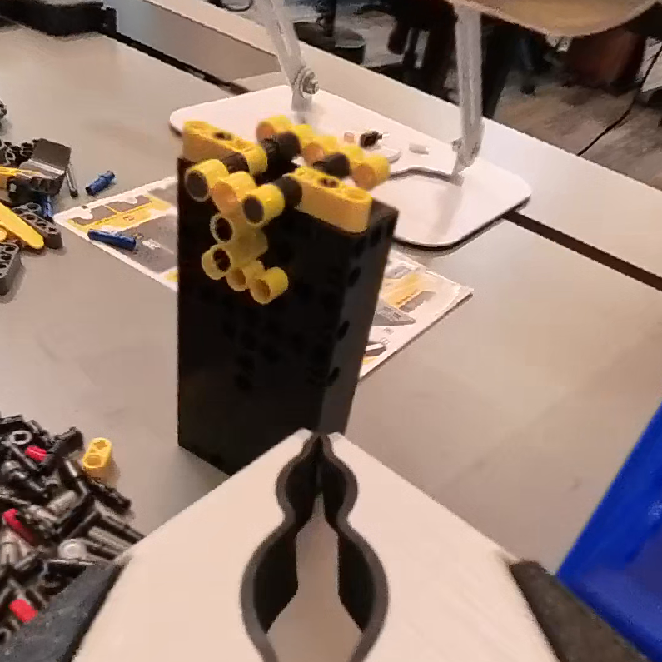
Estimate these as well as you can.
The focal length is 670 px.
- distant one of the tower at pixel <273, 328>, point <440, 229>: Point <440, 229>.
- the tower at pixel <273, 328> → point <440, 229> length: 26cm.
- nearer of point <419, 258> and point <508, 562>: Point <508, 562>.
